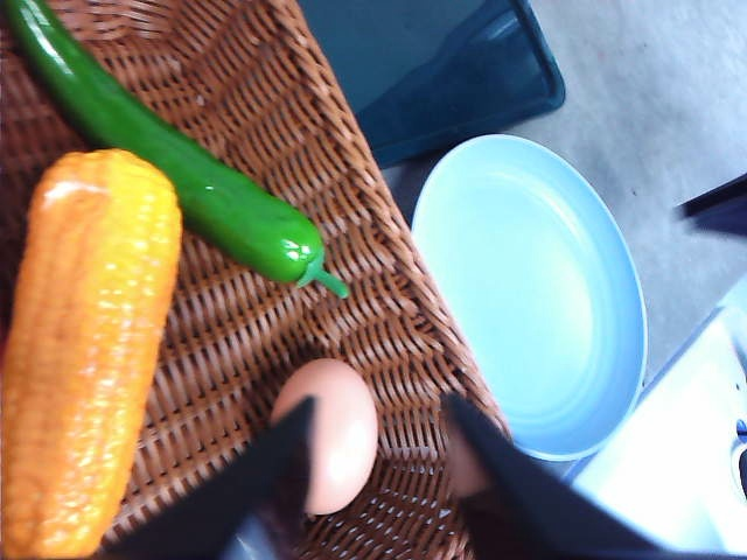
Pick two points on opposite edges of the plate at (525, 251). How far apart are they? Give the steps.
Real span ≈ 20.8 cm
Edges: (469, 141), (614, 430)
Apparent span = √((614 - 469)² + (430 - 141)²) = 323 px
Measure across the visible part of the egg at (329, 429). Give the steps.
Real span ≈ 5.5 cm
Edges: (304, 365), (355, 495)
Apparent span = √((355 - 304)² + (495 - 365)²) = 140 px
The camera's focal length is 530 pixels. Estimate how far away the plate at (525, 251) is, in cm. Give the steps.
Depth = focal length · real span / apparent span = 530 · 20.8 / 323 = 34.1 cm
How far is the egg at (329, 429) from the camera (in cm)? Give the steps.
Depth = focal length · real span / apparent span = 530 · 5.5 / 140 = 20.8 cm
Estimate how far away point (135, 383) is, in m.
0.17
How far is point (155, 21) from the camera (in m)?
0.24
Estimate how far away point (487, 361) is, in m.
0.32
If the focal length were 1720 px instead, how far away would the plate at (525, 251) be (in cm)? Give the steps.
Depth = focal length · real span / apparent span = 1720 · 20.8 / 323 = 110.8 cm
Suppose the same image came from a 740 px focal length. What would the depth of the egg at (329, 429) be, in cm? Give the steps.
Depth = focal length · real span / apparent span = 740 · 5.5 / 140 = 29.1 cm
